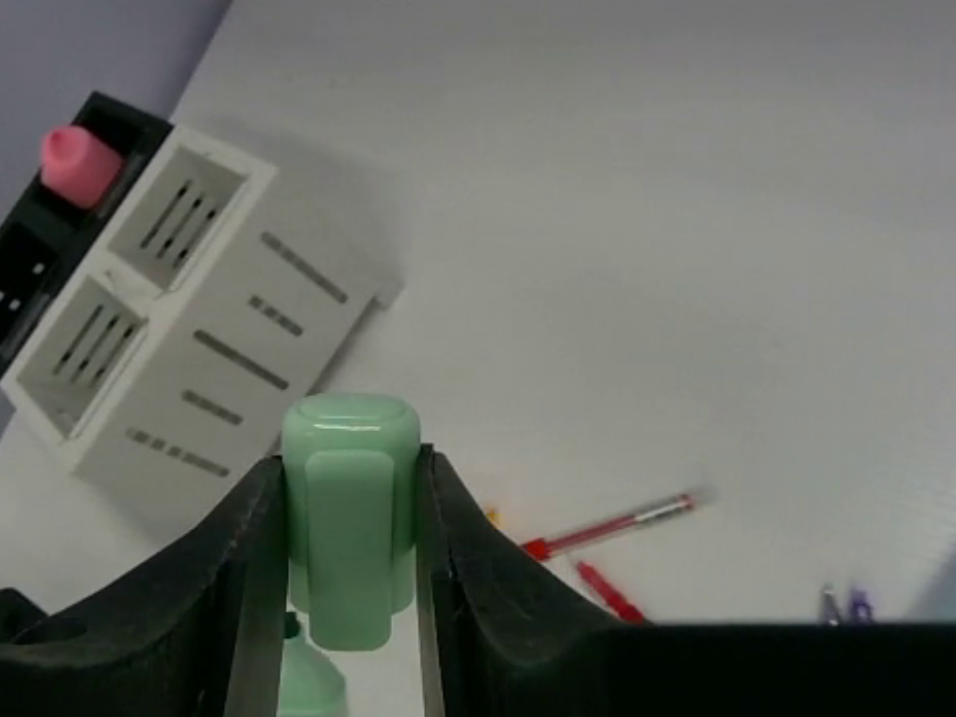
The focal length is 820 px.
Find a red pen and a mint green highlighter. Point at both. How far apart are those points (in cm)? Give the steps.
Red pen: pixel (588, 569), depth ≈ 37.8 cm
Mint green highlighter: pixel (349, 446), depth ≈ 13.6 cm
Gap across the image ≈ 12.9 cm
Depth gap = 37.8 − 13.6 = 24.2 cm
Distance = √(gap across the image² + depth gap²) = √(12.9² + 24.2²) = 27.4 cm
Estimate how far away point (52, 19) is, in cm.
65.1
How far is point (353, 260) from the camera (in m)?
0.472
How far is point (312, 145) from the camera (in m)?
0.614
